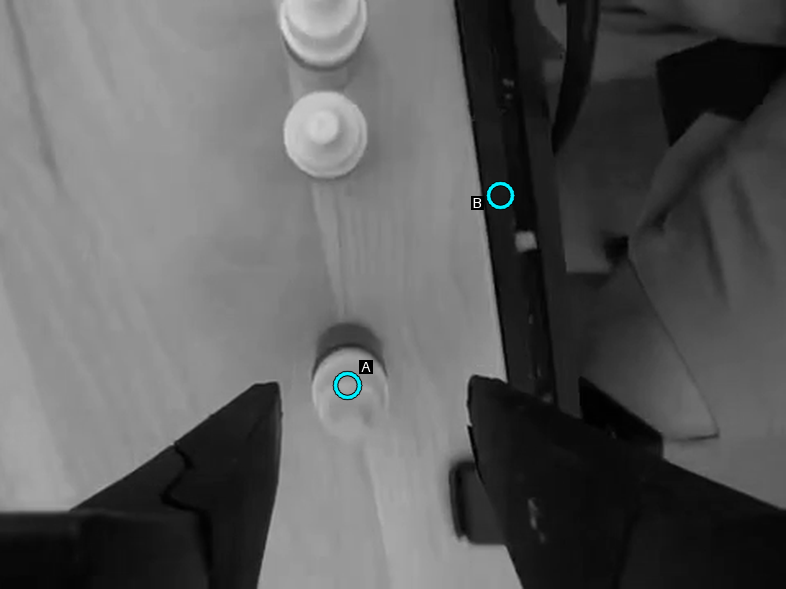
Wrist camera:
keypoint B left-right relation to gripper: right
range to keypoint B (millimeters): 138
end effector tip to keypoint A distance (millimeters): 6
